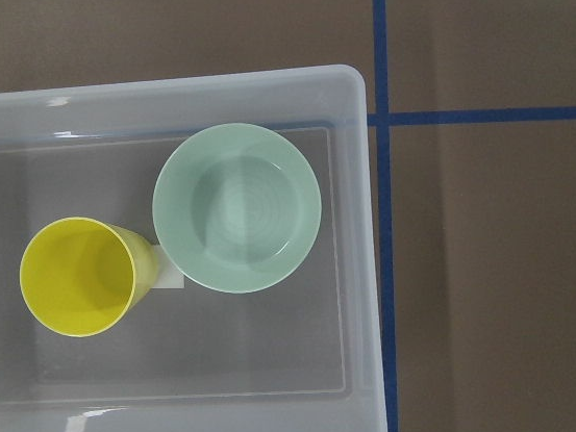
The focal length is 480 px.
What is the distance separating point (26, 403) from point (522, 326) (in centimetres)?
40.0

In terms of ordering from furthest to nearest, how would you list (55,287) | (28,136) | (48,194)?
(48,194) → (28,136) → (55,287)

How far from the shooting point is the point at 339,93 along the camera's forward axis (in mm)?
315

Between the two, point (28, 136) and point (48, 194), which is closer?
point (28, 136)

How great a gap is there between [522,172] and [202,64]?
0.868 feet

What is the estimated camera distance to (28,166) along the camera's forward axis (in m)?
0.390

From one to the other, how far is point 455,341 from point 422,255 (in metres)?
0.071

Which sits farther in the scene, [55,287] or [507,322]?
[507,322]

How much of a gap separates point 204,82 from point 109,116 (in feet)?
0.275

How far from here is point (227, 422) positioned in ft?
1.172

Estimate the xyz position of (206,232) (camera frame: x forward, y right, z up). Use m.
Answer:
(0.384, -0.065, -0.013)

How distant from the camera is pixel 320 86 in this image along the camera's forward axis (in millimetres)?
307

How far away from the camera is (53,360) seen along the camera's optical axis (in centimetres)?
38.7

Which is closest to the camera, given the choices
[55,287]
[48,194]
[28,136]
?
[55,287]

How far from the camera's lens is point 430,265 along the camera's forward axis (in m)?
0.380

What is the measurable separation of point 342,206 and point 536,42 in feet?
0.643

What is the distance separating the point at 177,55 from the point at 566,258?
343 mm

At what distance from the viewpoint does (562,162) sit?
0.379m

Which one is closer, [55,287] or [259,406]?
[55,287]

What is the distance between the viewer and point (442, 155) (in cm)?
38.2

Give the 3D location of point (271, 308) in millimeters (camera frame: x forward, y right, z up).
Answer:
(383, -13, -74)

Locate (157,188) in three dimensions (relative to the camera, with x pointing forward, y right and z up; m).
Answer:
(0.343, -0.093, 0.019)

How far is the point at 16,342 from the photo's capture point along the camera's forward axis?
1.274 ft
